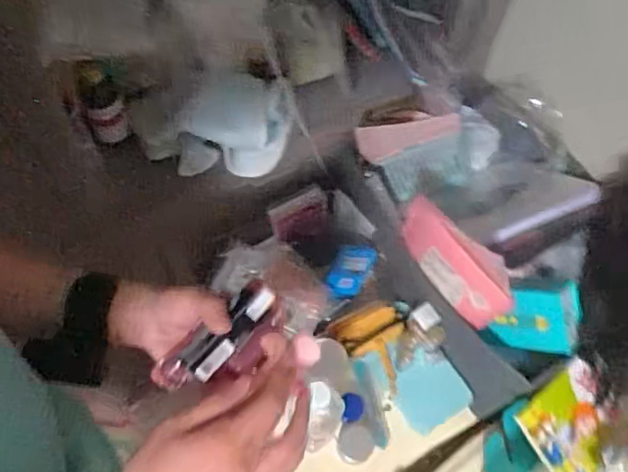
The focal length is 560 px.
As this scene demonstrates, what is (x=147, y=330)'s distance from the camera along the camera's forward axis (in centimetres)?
47.0

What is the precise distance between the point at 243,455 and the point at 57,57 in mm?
514

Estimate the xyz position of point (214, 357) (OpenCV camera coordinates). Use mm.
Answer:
(-76, 92, 428)

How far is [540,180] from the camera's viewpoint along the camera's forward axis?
858mm

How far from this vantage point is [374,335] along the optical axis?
2.740ft

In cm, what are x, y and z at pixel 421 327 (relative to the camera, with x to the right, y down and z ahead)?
(14.9, 12.7, 78.0)

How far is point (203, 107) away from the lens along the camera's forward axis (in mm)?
725

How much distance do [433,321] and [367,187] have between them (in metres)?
0.224

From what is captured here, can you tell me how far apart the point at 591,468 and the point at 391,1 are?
25.93 inches

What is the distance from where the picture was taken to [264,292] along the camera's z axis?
430 mm

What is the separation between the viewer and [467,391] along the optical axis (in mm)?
821

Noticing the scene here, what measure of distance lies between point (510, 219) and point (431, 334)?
0.194m

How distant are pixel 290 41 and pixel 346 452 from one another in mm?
574

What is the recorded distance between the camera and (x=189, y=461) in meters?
0.375

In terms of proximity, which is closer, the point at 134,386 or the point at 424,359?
the point at 134,386

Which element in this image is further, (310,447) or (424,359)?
(424,359)

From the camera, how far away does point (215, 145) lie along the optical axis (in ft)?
2.461

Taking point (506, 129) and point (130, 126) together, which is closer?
point (130, 126)

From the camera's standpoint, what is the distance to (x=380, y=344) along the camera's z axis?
85.4 cm

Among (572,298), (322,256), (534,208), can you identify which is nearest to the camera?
(572,298)

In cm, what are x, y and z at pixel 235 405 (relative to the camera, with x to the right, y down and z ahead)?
(-5.5, 11.8, 39.2)

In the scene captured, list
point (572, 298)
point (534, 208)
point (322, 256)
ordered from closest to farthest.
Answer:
point (572, 298) → point (534, 208) → point (322, 256)

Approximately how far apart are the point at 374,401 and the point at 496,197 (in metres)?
0.356
